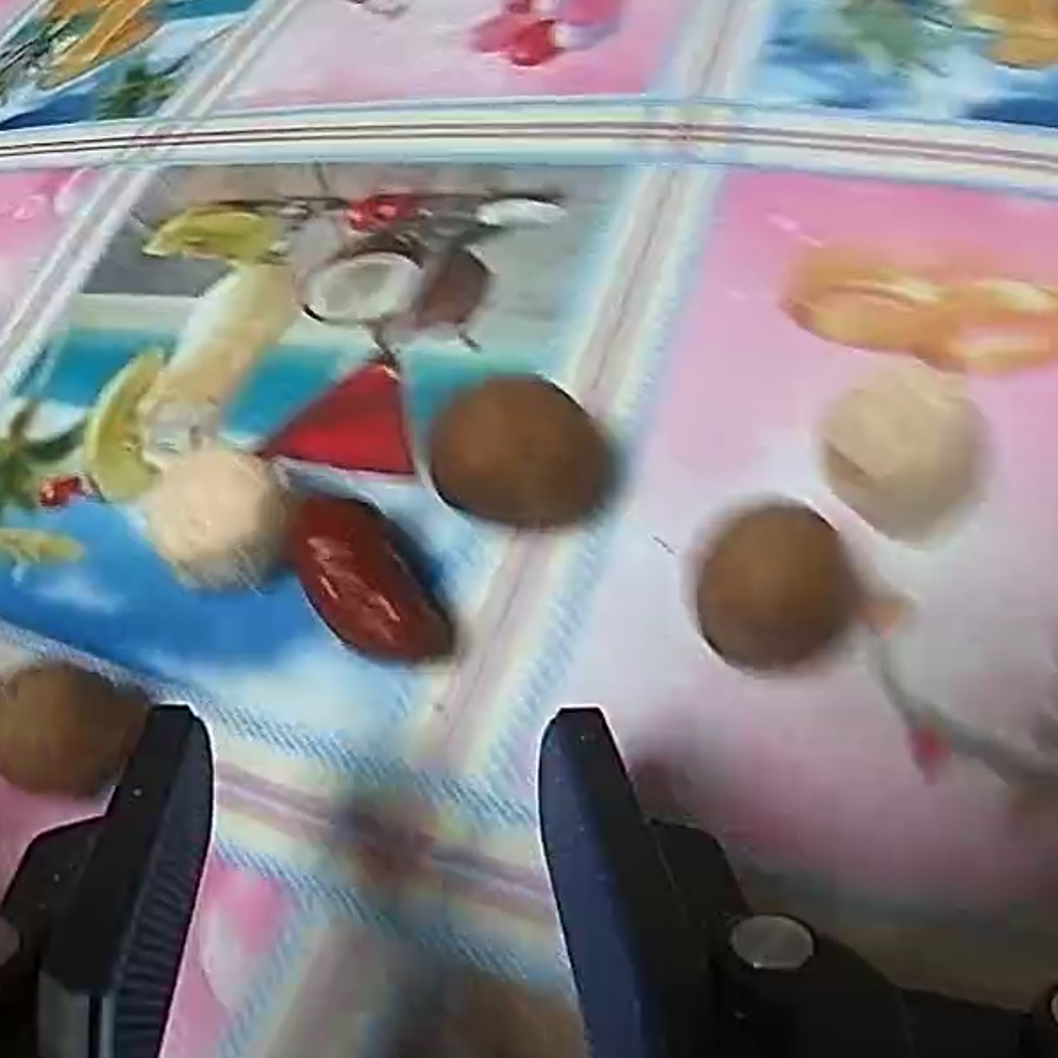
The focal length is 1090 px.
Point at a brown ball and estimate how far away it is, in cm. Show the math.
Location: (519, 450)
Edge pixels: (429, 452), (611, 452)
Size in pixels = 611 - 429 = 182 px
Real size: about 2.6 cm
Distance = focal length * real size / size in pixels = 1090 * 2.6 / 182 = 15.6 cm
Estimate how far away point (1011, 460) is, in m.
0.139
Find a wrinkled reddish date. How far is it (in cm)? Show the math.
Location: (361, 586)
Edge pixels: (310, 498), (409, 661)
Size in pixels = sqrt((409 - 310)^2 + (661 - 498)^2) = 191 px
Real size: about 2.9 cm
Distance = focal length * real size / size in pixels = 1090 * 2.9 / 191 = 16.5 cm
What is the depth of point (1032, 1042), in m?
0.064
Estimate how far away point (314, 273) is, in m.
0.218
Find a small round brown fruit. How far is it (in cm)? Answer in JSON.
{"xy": [55, 722], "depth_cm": 14.9}
